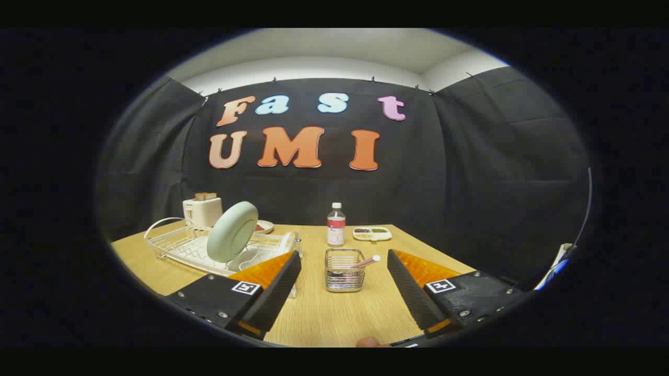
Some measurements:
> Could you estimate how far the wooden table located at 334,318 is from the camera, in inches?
10.2 inches
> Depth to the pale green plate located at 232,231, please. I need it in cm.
33.8 centimeters
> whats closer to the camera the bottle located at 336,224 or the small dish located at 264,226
the bottle
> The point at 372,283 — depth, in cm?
36.6 centimeters
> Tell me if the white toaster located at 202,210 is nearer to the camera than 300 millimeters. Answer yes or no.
no
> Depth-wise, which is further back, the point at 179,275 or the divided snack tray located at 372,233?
the divided snack tray located at 372,233
